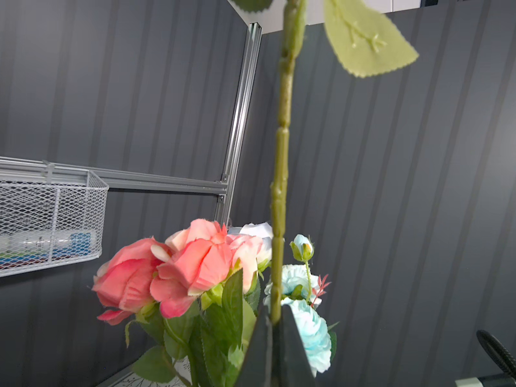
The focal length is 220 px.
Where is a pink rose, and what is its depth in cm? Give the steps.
Location: (122, 281)
Opposite edges: (114, 255), (147, 304)
Span in the image = √((147 - 114)² + (304 - 255)²) = 59 px
Actual span ≈ 4.9 cm
Depth = focal length · actual span / span in the image = 220 · 4.9 / 59 = 18.3 cm
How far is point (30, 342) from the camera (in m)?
0.394
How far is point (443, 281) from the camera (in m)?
0.454
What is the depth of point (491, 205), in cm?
42.2
